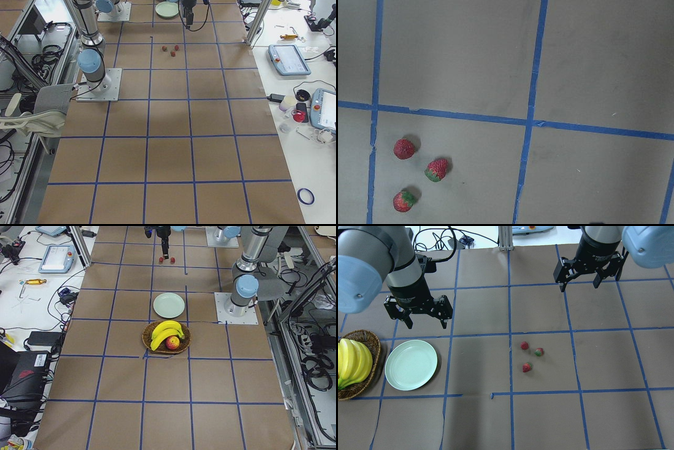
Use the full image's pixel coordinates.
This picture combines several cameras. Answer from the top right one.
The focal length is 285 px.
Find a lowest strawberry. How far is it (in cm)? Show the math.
Position in the image: (405, 200)
Endpoints: (396, 210), (410, 193)
Size in pixels = sqrt((410 - 396)^2 + (210 - 193)^2) = 22 px
True size: about 3.3 cm
Depth = focal length * true size / size in pixels = 285 * 3.3 / 22 = 42.8 cm
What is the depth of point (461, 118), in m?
0.44
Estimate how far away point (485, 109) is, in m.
0.44
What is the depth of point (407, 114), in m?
0.45
